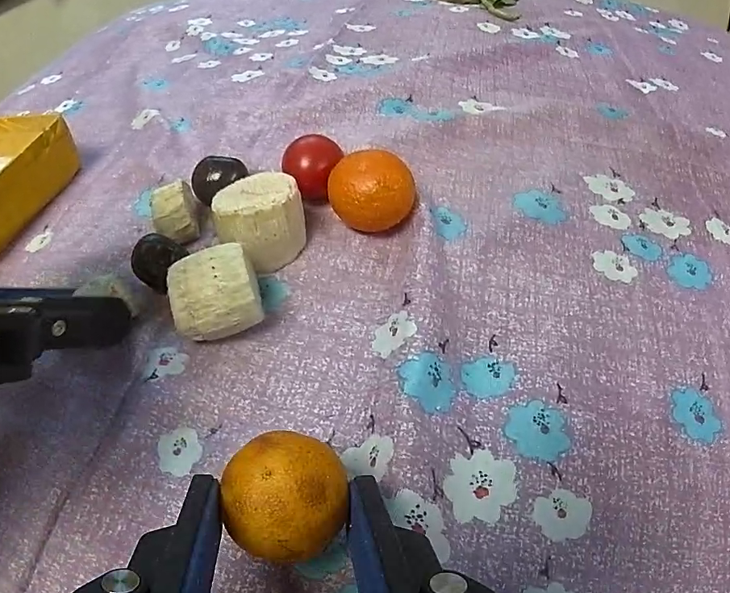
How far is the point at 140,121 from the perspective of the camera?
30.6cm

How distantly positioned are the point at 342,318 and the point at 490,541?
0.092 meters

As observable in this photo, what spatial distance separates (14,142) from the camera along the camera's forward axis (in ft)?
0.940

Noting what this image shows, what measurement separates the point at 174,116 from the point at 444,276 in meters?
0.234

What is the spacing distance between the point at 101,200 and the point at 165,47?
0.281 m

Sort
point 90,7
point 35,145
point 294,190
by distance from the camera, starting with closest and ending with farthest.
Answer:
point 294,190, point 35,145, point 90,7

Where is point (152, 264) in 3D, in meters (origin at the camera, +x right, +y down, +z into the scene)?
(-0.083, -0.014, 0.182)

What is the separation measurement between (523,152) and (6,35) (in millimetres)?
1804

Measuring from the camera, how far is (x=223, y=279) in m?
0.160

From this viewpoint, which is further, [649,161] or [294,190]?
[649,161]

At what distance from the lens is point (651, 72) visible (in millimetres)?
339

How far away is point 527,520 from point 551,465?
0.019 m

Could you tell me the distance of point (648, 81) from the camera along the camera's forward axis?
1.057 feet

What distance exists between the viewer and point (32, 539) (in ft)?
0.397

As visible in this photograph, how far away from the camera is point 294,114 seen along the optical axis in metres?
0.282

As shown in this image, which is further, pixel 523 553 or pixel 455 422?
pixel 455 422

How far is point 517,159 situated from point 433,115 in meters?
0.059

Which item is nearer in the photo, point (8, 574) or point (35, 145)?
point (8, 574)

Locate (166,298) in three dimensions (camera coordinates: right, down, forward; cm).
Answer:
(-8.0, 0.0, 19.1)

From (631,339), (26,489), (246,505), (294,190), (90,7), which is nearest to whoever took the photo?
(246,505)

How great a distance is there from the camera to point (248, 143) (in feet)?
0.872

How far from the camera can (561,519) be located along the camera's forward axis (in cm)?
12.5

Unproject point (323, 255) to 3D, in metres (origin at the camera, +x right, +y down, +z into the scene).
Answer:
(-0.017, -0.017, 0.200)
